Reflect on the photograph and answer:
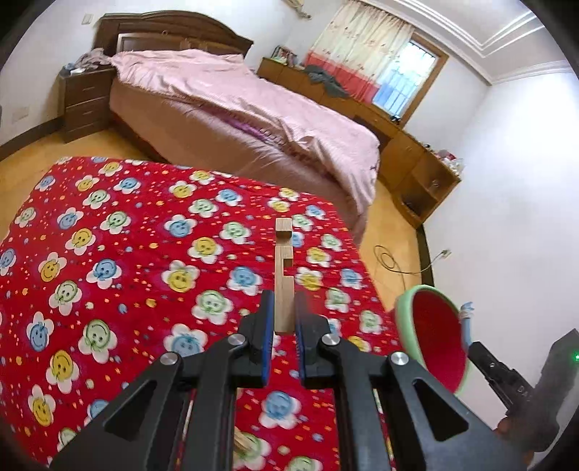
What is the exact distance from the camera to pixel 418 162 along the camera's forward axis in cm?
223.4

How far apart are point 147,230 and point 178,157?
36.02 inches

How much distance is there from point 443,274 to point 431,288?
133.2 cm

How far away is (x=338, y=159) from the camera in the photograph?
2.501 ft

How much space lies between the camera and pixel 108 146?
101.8cm

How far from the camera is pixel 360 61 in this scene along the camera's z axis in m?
2.35

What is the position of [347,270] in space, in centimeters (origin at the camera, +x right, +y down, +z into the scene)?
(9.2, 4.6, 32.7)

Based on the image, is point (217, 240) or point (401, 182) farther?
point (401, 182)

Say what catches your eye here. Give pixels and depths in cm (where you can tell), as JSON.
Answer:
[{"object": "red smiley-flower blanket", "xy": [127, 254], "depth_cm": 19.5}, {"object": "notched wooden strip", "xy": [280, 267], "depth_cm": 13.3}, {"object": "dark nightstand", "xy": [87, 101]}, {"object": "pink cover", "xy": [235, 109], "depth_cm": 83.2}]

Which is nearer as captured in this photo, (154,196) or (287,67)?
(154,196)

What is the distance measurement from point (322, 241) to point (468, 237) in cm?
159.9

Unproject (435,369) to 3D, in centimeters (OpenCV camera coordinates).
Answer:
(33.6, 29.4, 35.5)

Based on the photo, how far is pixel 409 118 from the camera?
2.58 meters

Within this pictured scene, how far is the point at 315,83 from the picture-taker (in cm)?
255.2

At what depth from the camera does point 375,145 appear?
1.70m

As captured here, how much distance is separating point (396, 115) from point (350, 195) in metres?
2.78

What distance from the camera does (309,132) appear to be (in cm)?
81.8

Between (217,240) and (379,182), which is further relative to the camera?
(379,182)
